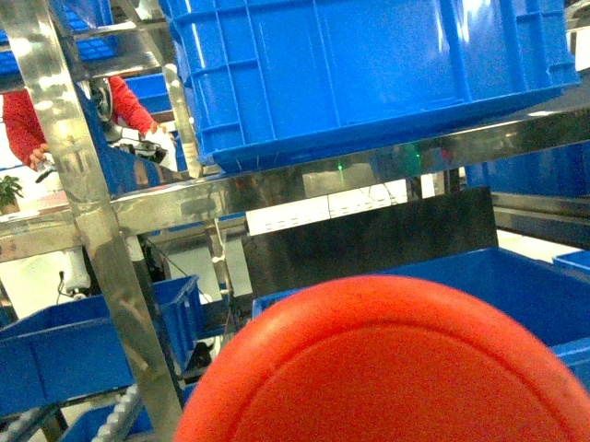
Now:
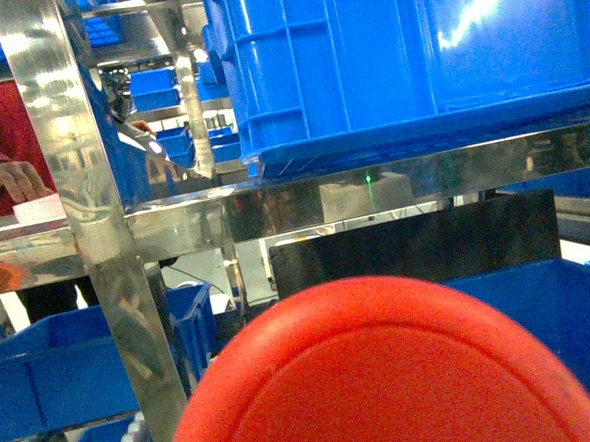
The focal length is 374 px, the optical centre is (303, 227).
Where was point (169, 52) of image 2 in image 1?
[158, 64]
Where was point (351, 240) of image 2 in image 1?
[312, 232]
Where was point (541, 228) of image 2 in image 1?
[480, 221]
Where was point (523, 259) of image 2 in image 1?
[465, 248]
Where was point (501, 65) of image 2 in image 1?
[396, 89]
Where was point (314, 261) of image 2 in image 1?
[281, 248]
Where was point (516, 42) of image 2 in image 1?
[407, 72]
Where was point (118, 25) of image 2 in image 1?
[113, 42]
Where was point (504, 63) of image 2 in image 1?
[398, 88]
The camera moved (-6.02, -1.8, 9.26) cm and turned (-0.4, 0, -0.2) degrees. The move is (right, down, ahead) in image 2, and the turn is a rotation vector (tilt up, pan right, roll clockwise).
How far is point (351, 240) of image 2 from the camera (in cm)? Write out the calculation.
Same point in image 1: (312, 232)
Lens distortion: small
With the camera's turn undone = (312, 232) rotated by (0.4, 0, 0.2) degrees = (312, 229)
Parallax in x = 312 - 351 = -39 px
Pixels from centre = 312 - 303 = 9 px
Depth = (focal length * move right - pixels from centre * move ahead) / parallax = (374 * (-6.02) - 9 * 9.26) / (-39) = (-2251.48 - 83.34) / (-39) = -2334.82 / (-39) = 59.9 cm
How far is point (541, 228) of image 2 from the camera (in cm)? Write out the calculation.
Same point in image 1: (480, 221)
Lens distortion: small
With the camera's turn undone = (480, 221) rotated by (0.4, 0, 0.2) degrees = (480, 219)
Parallax in x = 480 - 541 = -61 px
Pixels from centre = 480 - 303 = 177 px
Depth = (focal length * move right - pixels from centre * move ahead) / parallax = (374 * (-6.02) - 177 * 9.26) / (-61) = (-2251.48 - 1639.02) / (-61) = -3890.5 / (-61) = 63.8 cm
